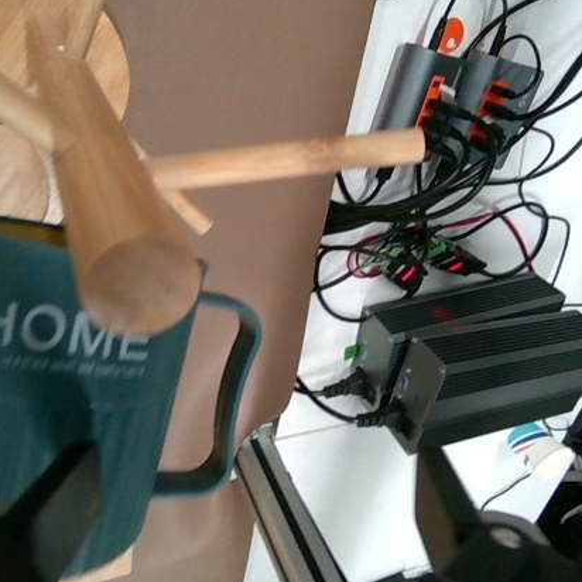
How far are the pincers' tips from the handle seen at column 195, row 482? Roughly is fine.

Close to 5 cm.

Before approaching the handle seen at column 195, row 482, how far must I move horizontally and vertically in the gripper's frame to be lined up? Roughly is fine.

You'd move 3 cm to the left and 2 cm down.

